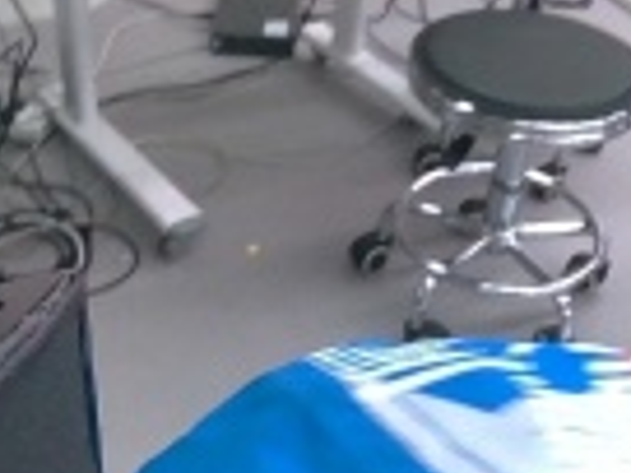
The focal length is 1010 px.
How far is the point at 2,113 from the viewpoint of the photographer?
6.287ft

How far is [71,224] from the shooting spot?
168.3 cm

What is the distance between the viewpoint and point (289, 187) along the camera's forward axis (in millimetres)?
1820

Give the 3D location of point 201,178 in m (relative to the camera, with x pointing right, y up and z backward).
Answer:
(-0.201, 0.102, -1.837)

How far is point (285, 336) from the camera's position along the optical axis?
150.4cm

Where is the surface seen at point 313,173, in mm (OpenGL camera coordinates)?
(-1, 113, -1860)

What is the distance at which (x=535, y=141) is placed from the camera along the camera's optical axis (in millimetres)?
1266

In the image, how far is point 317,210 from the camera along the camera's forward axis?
1771 mm

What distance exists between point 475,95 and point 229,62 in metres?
1.045

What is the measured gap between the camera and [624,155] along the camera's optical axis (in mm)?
1989

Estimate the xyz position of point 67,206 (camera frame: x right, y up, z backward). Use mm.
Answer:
(-415, 49, -1728)

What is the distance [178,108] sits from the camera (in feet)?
6.681

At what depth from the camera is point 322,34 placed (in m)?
2.216
